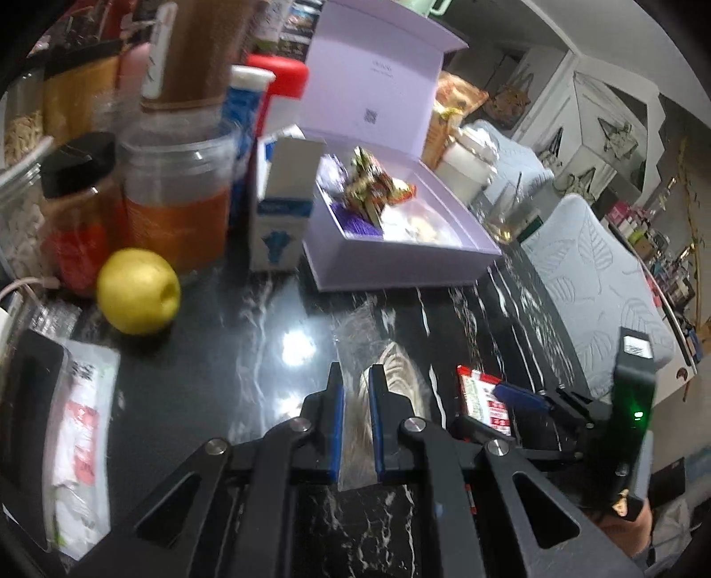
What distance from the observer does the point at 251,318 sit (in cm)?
18.8

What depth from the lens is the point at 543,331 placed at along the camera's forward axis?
13.66 inches

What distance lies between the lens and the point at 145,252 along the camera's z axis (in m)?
0.128

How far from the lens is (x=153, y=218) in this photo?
0.420 feet

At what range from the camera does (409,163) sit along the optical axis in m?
0.400

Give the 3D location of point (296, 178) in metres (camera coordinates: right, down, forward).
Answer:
(-0.036, -0.077, 0.157)

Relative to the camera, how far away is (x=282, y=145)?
0.439 feet

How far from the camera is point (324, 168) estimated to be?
30.0cm

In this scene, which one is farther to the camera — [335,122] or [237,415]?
[335,122]

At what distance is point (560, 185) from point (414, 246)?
99.55 inches

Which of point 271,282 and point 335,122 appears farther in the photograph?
point 335,122

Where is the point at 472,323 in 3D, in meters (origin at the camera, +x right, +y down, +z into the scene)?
(0.131, 0.024, 0.283)

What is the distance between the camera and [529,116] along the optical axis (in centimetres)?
134.2

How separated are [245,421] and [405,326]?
156mm

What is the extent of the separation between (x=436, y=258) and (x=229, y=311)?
0.189 meters

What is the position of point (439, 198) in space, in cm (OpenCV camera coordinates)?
(12.8, -15.3, 37.6)

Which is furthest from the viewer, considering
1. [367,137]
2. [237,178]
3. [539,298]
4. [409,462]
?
[539,298]

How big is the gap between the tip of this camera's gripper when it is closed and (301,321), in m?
0.085

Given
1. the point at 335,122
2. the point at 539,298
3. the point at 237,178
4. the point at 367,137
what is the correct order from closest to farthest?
the point at 237,178 < the point at 335,122 < the point at 367,137 < the point at 539,298

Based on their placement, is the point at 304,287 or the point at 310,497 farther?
the point at 304,287

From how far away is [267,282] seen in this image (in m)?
0.213

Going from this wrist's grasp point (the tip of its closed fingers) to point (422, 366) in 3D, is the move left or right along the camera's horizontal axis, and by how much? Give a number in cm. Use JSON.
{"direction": "right", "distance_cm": 5.8}

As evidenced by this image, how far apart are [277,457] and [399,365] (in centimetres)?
15.9

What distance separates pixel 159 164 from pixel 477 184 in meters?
0.467

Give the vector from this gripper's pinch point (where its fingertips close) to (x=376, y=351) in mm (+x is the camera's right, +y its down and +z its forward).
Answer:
(18, 5, 82)

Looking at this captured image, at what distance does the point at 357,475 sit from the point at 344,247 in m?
0.154

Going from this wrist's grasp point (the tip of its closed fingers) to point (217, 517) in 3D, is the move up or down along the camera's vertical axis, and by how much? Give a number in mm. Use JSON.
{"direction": "down", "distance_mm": 19}
